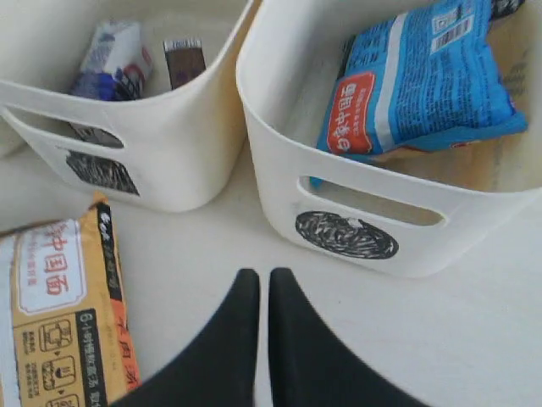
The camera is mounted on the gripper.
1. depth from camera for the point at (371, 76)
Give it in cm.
About 33.2 cm from the camera.
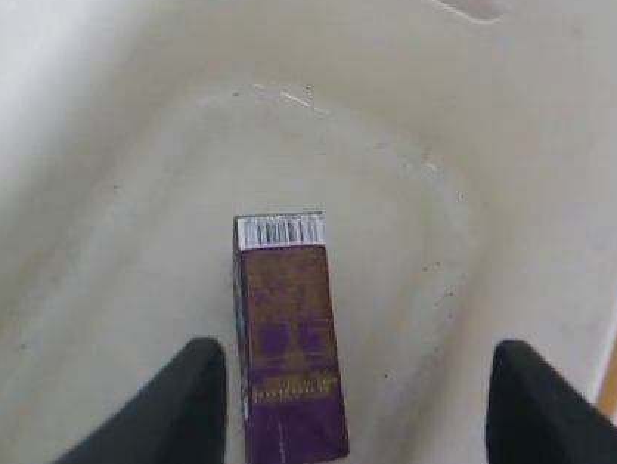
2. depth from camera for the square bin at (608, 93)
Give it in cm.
About 19.5 cm from the camera.
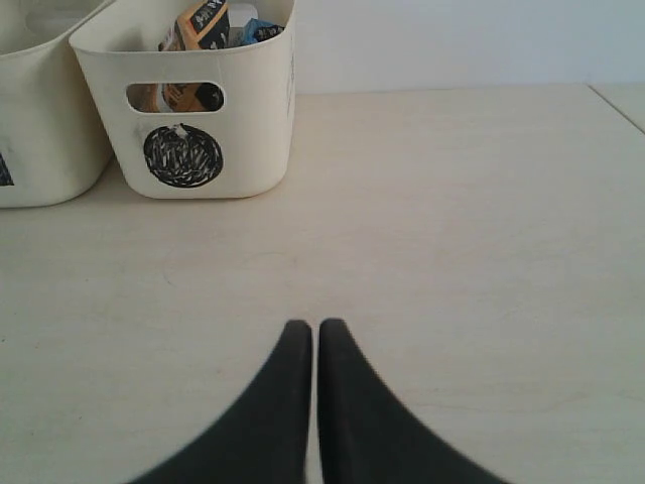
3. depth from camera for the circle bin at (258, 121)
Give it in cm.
About 42.3 cm from the camera.
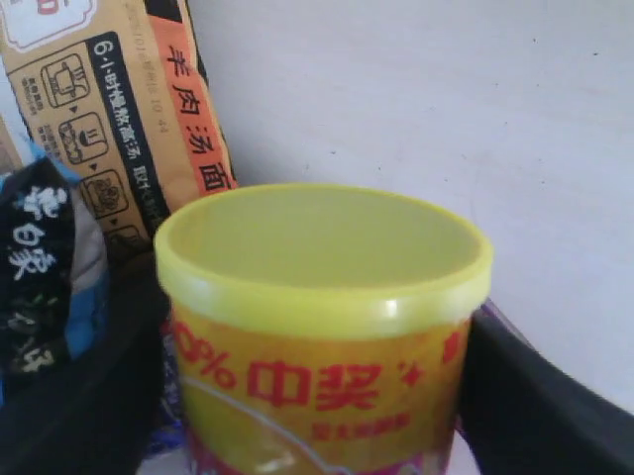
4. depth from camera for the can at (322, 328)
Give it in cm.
About 7.4 cm from the camera.
